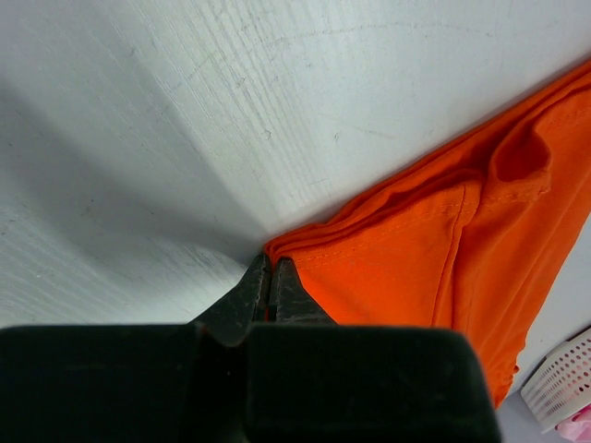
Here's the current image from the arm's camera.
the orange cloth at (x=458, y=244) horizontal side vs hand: right
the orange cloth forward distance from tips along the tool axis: 3.2 centimeters
